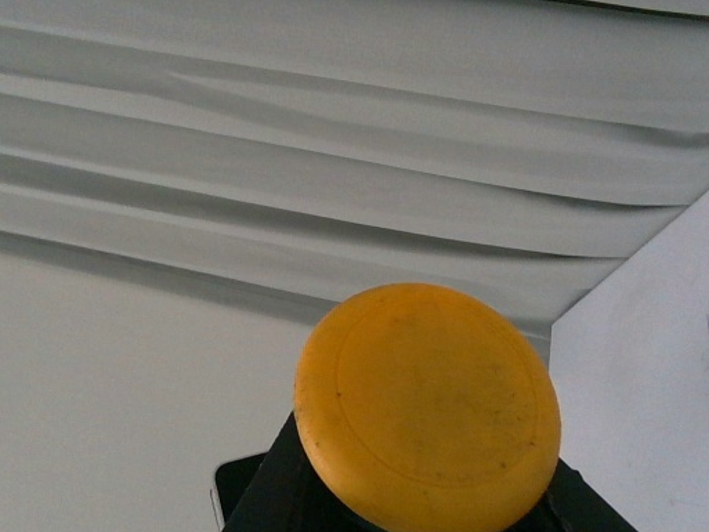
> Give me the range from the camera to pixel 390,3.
~0.384m
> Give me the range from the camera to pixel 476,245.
~0.672m
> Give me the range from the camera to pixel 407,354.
~0.074m
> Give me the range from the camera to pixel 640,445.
~0.574m
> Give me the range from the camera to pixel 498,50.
~0.405m
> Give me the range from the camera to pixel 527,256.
~0.689m
